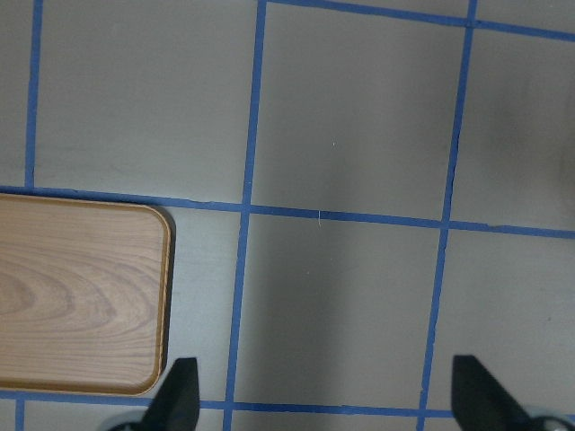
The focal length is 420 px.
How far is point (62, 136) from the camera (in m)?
0.46
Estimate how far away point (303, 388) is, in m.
0.51
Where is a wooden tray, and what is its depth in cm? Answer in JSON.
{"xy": [73, 296], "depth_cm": 47.6}
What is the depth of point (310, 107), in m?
0.48
